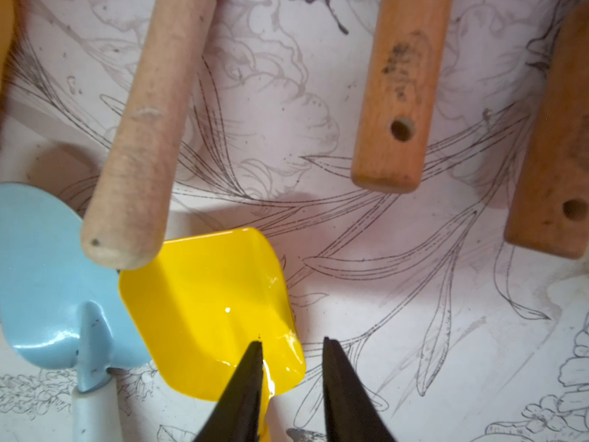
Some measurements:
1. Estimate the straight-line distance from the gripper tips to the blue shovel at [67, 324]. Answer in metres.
Distance from the claw tips to the blue shovel at [67, 324] is estimated at 0.116 m.
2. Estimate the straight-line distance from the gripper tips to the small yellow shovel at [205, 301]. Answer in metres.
Distance from the claw tips to the small yellow shovel at [205, 301] is estimated at 0.051 m.
